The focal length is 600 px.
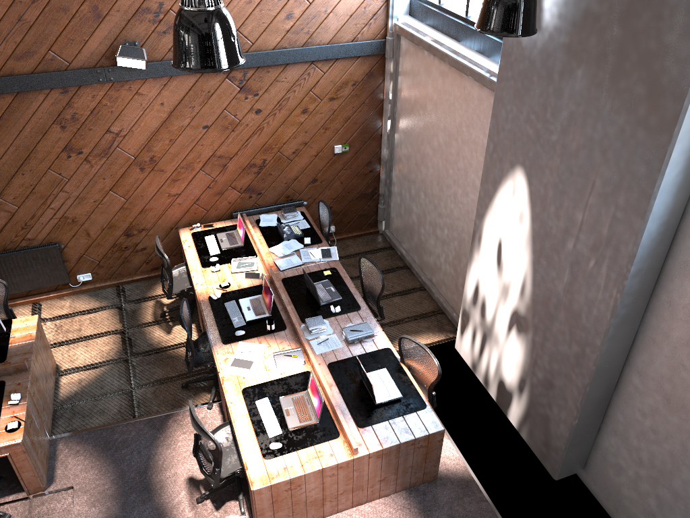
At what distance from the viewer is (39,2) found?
6043 millimetres

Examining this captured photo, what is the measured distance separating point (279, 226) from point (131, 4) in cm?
302

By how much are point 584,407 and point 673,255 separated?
5.00ft

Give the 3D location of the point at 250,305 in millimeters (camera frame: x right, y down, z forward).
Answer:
(-1036, 505, 6536)

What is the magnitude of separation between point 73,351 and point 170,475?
228 cm

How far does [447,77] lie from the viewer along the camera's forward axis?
6.57m

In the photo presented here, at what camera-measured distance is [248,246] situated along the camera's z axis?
7.55 meters

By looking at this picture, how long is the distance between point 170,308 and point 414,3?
4889 mm

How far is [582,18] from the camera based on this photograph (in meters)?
4.08

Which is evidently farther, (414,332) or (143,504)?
(414,332)

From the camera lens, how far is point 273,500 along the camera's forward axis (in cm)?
492

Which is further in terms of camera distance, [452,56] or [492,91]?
[452,56]

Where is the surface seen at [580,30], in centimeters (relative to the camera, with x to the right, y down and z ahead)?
(162, -158, 412)

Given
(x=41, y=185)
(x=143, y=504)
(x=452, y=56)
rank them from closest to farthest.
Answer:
(x=143, y=504)
(x=452, y=56)
(x=41, y=185)

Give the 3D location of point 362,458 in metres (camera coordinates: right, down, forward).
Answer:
(0.15, 1.69, 5.05)

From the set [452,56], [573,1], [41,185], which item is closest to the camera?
[573,1]

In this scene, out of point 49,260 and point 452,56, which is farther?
point 49,260

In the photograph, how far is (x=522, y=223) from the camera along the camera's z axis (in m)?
5.21

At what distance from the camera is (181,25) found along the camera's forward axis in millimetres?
3468

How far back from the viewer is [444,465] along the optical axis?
5.81 m

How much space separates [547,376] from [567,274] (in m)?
1.06

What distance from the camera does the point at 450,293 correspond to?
24.7 ft

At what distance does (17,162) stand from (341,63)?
13.1 ft
